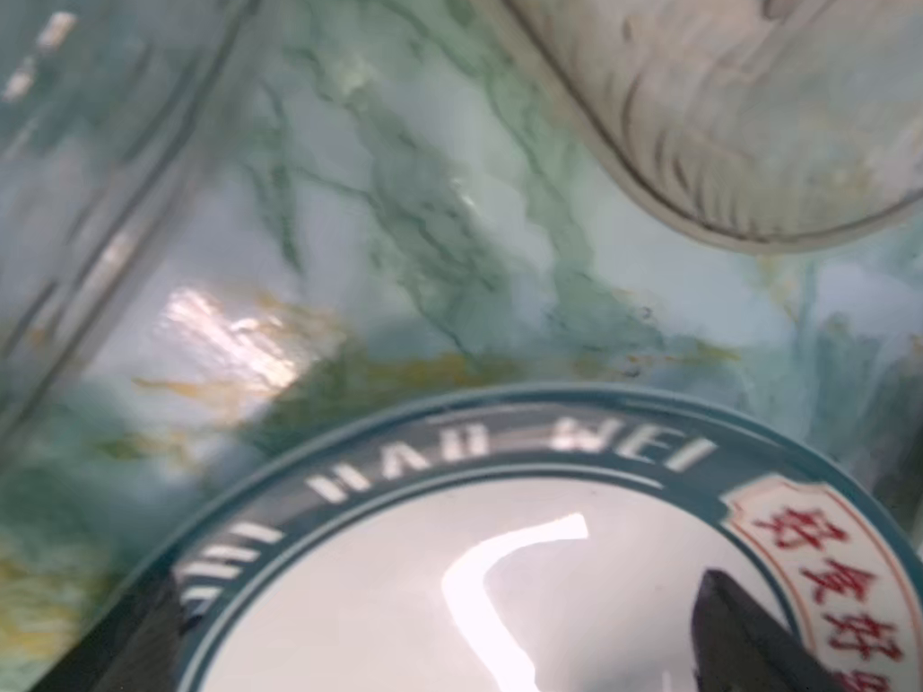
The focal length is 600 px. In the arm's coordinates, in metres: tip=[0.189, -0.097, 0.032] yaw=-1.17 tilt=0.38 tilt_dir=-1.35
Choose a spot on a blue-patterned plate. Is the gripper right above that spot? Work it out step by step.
Blue-patterned plate: at (440, 584)
Spot straight below the gripper: (398, 525)
Gap right in the image: about 0.008 m
Gap up in the image: about -0.017 m
Image right, in the arm's axes = (cos(yaw), sin(yaw)) = (cos(-1.17), sin(-1.17)) = (0.390, -0.921)
Image up, in the arm's axes = (-sin(yaw), cos(yaw)) = (0.921, 0.390)
Move = gap right * image right + gap up * image up = 0.008 * (0.390, -0.921) + (-0.017) * (0.921, 0.390) = (-0.013, -0.014) m
Target = tip + move = (0.189, -0.097) + (-0.013, -0.014) = (0.176, -0.111) m
Distance to move = sqrt((-0.013)^2 + (-0.014)^2) = 0.019 m
Lined up (within 0.02 m)? 0.019 < 0.02, so yes
